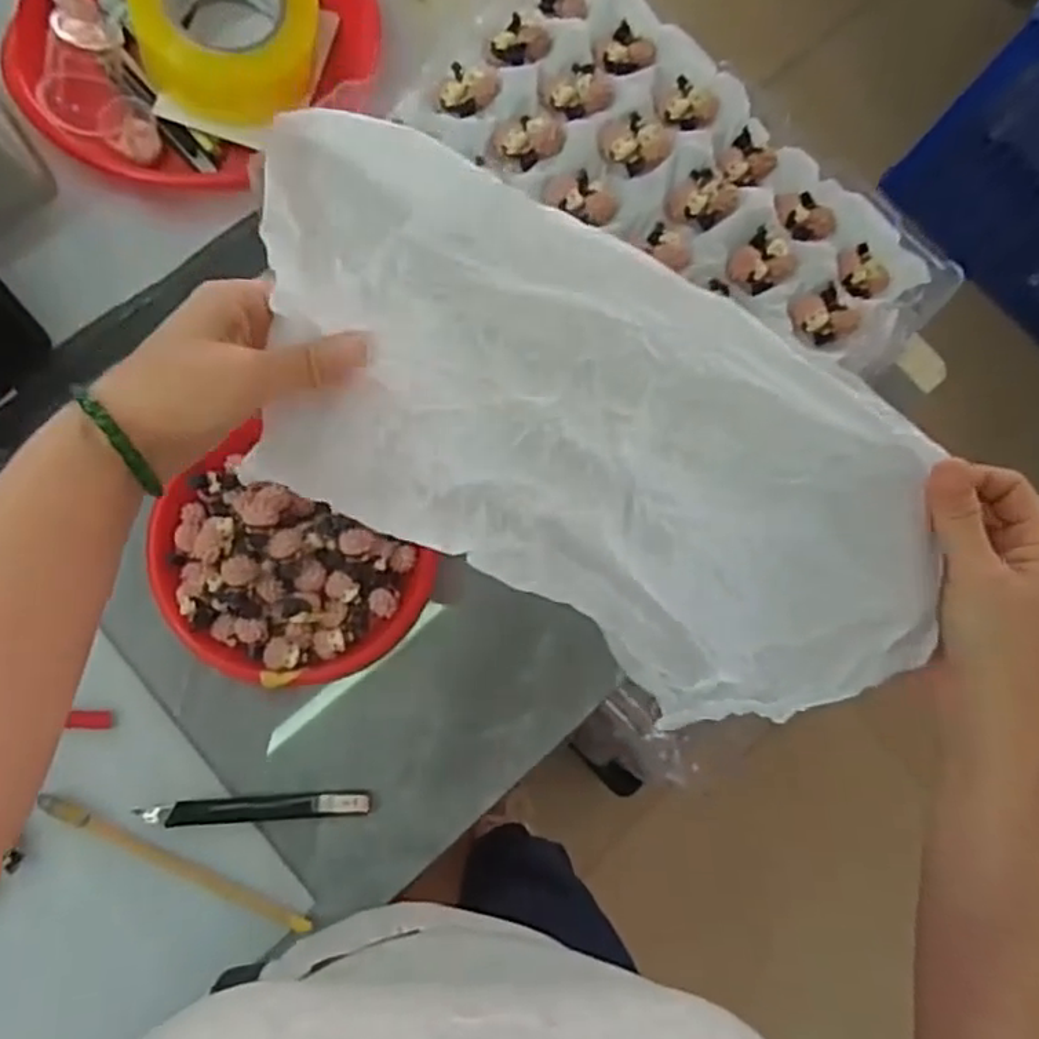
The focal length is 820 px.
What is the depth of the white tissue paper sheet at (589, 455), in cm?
36.3
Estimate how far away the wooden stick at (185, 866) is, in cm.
50.1
